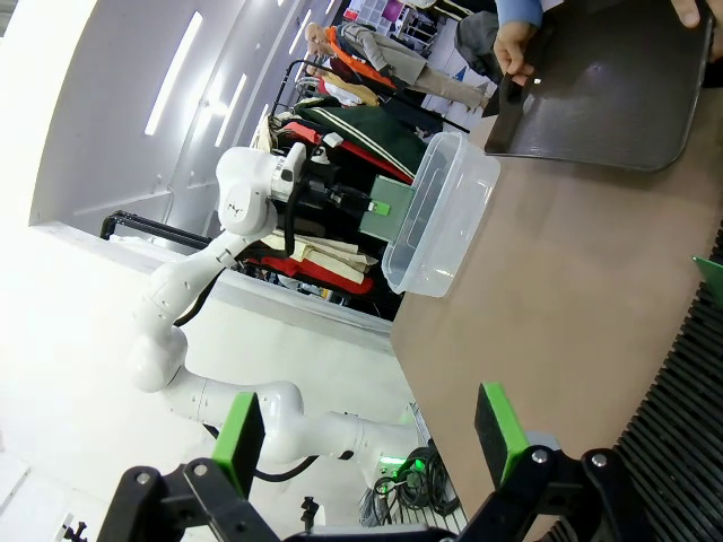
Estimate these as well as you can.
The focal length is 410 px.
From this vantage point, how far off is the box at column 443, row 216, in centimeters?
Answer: 70.8
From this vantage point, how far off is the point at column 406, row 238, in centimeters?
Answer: 89.0
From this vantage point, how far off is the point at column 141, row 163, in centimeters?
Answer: 304.2
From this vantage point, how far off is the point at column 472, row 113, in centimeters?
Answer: 340.5
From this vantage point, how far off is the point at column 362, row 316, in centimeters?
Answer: 245.2
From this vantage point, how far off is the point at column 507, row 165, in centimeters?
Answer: 70.6
